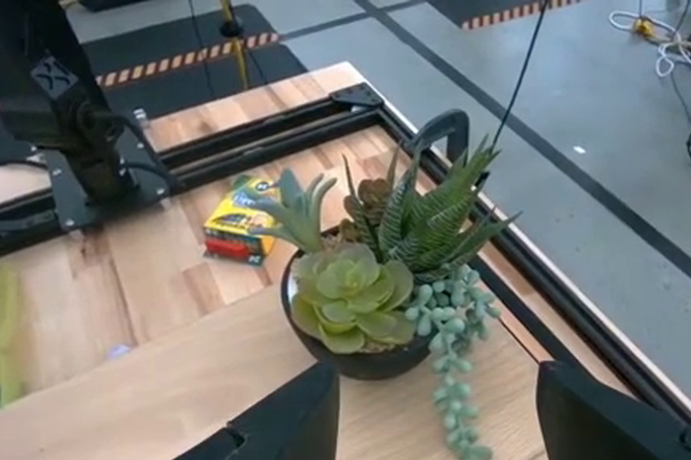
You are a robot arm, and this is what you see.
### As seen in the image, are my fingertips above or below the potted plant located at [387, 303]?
below

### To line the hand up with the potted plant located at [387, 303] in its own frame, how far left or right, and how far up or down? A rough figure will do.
left by 1cm; down by 5cm

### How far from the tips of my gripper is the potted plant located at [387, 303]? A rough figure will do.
18cm

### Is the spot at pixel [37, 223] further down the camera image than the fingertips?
no

